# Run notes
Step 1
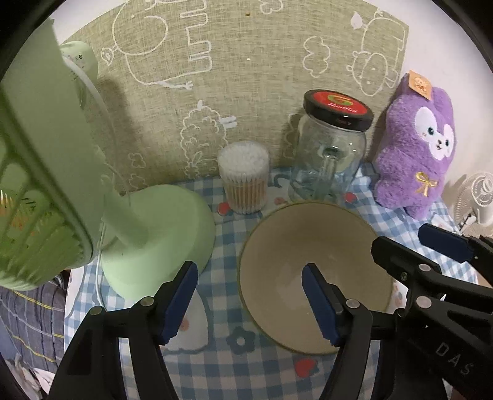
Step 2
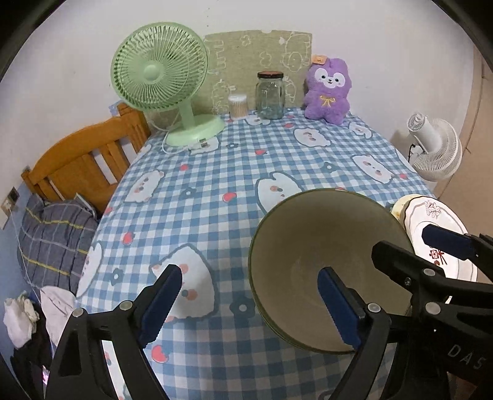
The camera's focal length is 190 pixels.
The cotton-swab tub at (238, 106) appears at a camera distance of 46.8 cm.
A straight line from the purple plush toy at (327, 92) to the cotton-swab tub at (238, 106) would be 25.5 cm long.
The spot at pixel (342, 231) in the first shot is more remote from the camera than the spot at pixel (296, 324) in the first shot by 4.0 cm.
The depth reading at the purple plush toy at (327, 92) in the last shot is 41.2 cm.
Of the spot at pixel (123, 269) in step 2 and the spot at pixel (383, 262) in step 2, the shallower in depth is the spot at pixel (383, 262) in step 2.
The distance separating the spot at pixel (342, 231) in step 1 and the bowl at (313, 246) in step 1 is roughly 2.9 cm.
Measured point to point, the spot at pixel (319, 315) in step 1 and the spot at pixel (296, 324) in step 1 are 4.6 cm apart.
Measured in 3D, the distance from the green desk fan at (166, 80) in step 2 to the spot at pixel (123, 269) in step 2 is 34.5 cm.
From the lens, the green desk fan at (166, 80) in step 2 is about 27.3 cm away.
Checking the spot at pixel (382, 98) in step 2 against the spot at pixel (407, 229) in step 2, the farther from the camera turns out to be the spot at pixel (382, 98) in step 2.
